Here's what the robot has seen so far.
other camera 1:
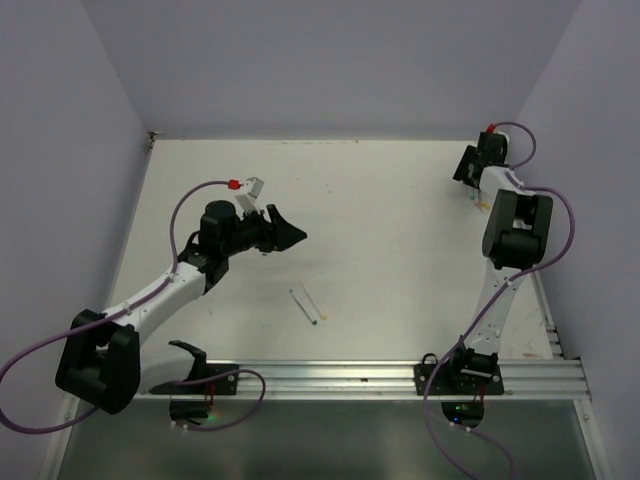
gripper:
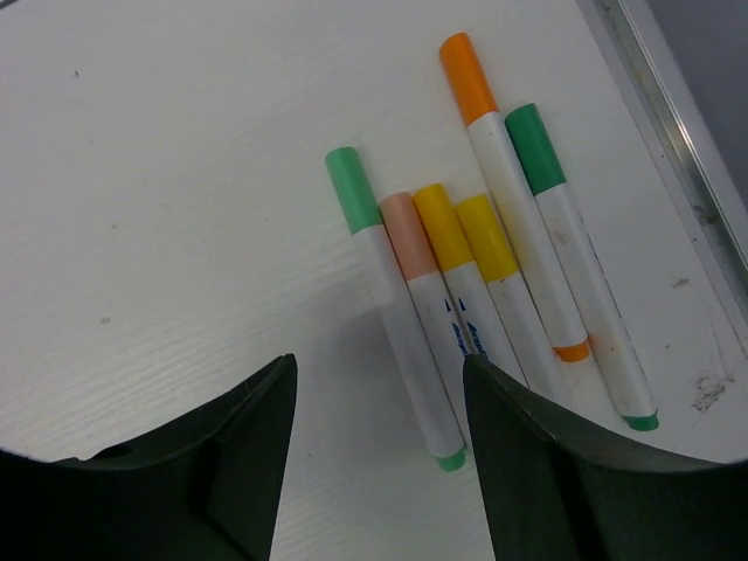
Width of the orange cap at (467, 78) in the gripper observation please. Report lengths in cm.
1.2 cm
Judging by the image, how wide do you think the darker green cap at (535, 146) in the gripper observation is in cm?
1.1 cm
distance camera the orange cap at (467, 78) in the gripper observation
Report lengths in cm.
15.8 cm
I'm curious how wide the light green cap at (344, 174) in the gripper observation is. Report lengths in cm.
1.2 cm
